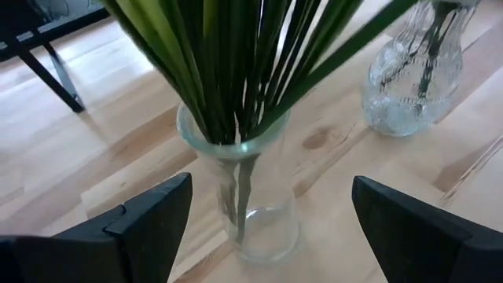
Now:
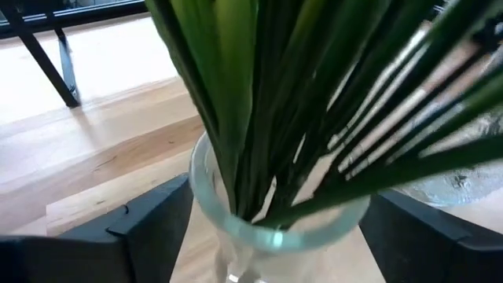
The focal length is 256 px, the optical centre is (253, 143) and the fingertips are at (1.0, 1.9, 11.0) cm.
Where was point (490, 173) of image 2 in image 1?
[437, 97]
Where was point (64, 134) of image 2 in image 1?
[77, 136]
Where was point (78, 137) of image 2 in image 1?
[90, 136]
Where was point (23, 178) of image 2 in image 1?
[56, 177]
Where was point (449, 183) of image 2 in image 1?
[411, 113]
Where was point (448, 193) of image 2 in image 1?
[411, 122]
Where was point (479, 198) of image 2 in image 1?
[435, 119]
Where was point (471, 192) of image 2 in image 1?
[429, 116]
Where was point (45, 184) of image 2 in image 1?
[74, 178]
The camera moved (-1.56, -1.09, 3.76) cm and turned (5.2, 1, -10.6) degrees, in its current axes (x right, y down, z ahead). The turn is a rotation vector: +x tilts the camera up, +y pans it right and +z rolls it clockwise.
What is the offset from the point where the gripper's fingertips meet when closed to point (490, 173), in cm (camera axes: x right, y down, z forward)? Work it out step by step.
Match in image 1: (437, 97)
Lens distortion: small
With the camera's turn undone = (437, 97) rotated by (-5.2, -1, 10.6) degrees = (432, 154)
Shift in x = 432 - 490 = -58 px
Pixels from centre = 432 - 253 = 179 px
Depth = (focal length * move right - pixels from centre * move ahead) / shift = (256 * (-1.56) - 179 * 3.76) / (-58) = (-399.36 - 673.04) / (-58) = -1072.4 / (-58) = 18.5 cm
Right of the camera ~ 17.4 cm
Down from the camera ~ 2.2 cm
From the fingertips = (right, down, depth) - fingertips = (17.4, 2.2, 18.5) - (1.0, 1.9, 11.0) = (16.4, 0.3, 7.5) cm
Between the fingers? no
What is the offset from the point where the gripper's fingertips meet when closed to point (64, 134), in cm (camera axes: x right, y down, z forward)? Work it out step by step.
Match in image 1: (77, 136)
Lens distortion: small
With the camera's turn undone = (77, 136) rotated by (-5.2, -1, 10.6) degrees = (73, 126)
Shift in x = 73 - 64 = 9 px, too small to triangulate
Depth by eye ~ 26.5 cm
Right of the camera ~ -19.8 cm
Down from the camera ~ -1.0 cm
From the fingertips = (right, down, depth) - fingertips = (-19.8, -1.0, 26.5) - (1.0, 1.9, 11.0) = (-20.8, -2.9, 15.5) cm
Between the fingers? no
